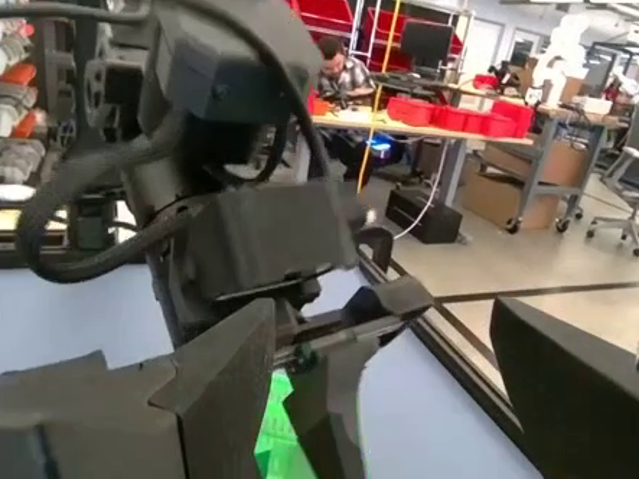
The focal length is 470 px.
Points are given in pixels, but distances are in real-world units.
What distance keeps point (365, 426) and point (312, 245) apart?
303 millimetres

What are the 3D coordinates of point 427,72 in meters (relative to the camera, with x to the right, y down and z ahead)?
(0.866, -1.331, 3.662)

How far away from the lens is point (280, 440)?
0.375 meters

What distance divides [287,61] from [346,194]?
55 mm

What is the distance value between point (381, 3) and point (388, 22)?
18.1 centimetres

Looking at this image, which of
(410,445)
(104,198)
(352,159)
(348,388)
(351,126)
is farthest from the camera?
(352,159)

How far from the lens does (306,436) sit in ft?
0.661

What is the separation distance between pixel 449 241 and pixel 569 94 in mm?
1390

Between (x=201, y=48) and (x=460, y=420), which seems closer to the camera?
(x=201, y=48)

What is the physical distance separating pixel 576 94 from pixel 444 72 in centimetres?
98.6

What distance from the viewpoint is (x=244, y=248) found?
163 millimetres

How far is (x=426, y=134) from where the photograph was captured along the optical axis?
2.666 m

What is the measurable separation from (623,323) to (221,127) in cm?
282.1

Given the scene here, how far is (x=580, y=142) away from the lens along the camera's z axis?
139.22 inches

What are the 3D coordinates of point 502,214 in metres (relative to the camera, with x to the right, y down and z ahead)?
(1.397, -0.193, 3.483)

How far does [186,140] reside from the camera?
0.655 feet

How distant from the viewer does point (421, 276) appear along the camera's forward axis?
99.95 inches

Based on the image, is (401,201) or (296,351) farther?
(401,201)

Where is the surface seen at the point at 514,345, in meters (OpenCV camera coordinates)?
(0.039, 0.021, 0.092)

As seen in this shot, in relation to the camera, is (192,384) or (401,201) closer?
(192,384)

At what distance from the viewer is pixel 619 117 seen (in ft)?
11.573

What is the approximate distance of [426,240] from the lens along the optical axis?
3005 millimetres

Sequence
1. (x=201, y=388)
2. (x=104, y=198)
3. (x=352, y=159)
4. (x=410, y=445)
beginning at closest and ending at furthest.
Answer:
(x=201, y=388), (x=410, y=445), (x=104, y=198), (x=352, y=159)
